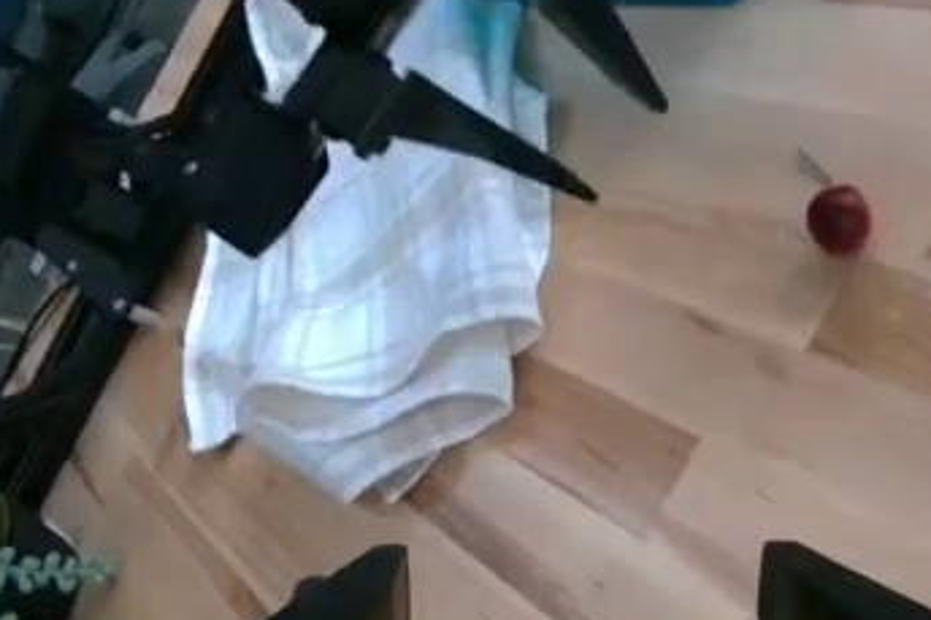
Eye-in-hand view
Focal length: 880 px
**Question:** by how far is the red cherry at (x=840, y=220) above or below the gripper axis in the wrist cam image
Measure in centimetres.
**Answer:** up: 1.7 centimeters

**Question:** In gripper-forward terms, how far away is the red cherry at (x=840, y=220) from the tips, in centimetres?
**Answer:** approximately 20.8 centimeters

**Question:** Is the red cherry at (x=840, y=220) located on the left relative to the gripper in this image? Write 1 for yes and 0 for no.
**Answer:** 0

